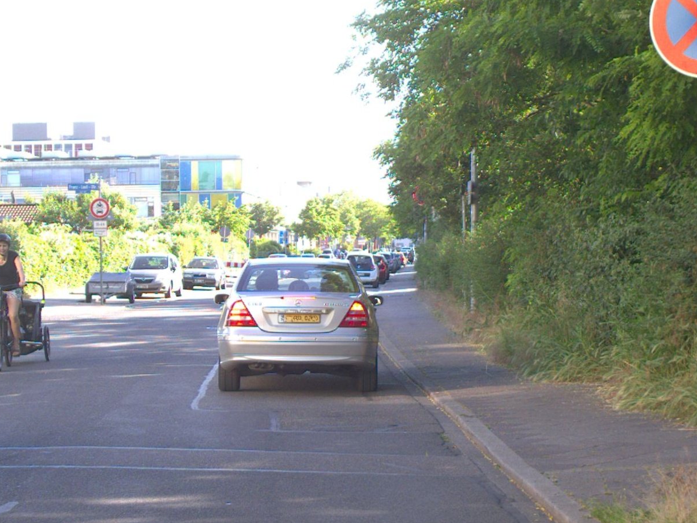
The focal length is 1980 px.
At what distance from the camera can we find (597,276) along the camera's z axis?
22434 millimetres

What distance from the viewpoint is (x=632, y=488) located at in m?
12.3

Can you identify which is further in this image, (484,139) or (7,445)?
(484,139)

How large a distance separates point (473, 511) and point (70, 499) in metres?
2.43

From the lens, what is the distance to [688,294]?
1738cm

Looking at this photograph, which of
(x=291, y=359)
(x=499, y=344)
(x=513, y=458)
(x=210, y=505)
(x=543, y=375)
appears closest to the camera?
(x=210, y=505)

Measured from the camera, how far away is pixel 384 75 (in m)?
30.2

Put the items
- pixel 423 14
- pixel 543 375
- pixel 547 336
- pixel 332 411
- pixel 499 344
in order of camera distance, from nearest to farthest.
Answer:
pixel 332 411
pixel 543 375
pixel 547 336
pixel 423 14
pixel 499 344

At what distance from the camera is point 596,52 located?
18.5m

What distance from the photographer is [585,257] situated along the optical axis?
23374 mm

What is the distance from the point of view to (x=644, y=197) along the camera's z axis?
69.1 ft

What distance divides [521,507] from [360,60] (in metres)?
19.0

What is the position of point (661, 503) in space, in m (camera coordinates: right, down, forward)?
(1.85, 1.42, 11.73)

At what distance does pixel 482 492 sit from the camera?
12637 mm

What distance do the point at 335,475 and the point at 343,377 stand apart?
7.23 meters

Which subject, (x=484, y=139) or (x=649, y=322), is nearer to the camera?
(x=649, y=322)

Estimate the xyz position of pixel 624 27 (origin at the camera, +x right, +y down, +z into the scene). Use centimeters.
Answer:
(264, -222, 1903)

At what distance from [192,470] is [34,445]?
7.13 ft

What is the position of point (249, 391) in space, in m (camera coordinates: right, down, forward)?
(-1.03, 1.35, 20.58)

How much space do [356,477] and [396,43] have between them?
58.1 ft

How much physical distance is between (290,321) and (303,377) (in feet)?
4.57

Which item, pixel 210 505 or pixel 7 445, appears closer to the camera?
pixel 210 505

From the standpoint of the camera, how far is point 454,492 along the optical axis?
12.6 meters
